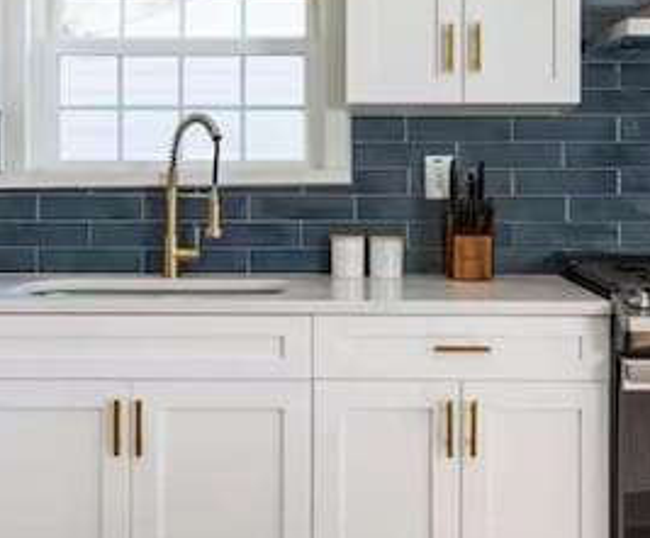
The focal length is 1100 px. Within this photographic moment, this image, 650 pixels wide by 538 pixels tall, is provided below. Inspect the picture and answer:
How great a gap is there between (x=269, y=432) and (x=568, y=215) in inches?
44.7

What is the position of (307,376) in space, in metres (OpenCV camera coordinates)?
(-0.04, 0.24, 2.53)

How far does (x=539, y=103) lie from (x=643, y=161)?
49 centimetres

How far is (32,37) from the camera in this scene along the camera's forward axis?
3159 millimetres

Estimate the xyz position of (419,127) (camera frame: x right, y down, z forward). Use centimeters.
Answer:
(27, -40, 311)

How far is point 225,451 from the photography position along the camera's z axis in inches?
100

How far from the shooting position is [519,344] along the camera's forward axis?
2526mm

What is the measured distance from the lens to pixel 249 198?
314 centimetres

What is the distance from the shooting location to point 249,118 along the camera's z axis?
3.19 meters

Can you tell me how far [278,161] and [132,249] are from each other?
1.60ft

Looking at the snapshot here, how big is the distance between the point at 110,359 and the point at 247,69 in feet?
3.44

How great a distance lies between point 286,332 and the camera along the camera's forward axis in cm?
253

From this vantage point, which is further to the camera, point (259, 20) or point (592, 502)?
point (259, 20)

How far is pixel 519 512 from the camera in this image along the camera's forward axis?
255 centimetres

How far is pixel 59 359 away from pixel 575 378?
1.17 meters

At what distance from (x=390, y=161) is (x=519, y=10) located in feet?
1.95

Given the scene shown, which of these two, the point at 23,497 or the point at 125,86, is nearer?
the point at 23,497

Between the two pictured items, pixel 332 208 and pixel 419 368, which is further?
pixel 332 208

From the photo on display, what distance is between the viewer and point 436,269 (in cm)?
316

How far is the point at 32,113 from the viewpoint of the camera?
318 centimetres

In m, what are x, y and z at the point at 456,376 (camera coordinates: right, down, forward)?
(0.30, 0.24, 2.53)
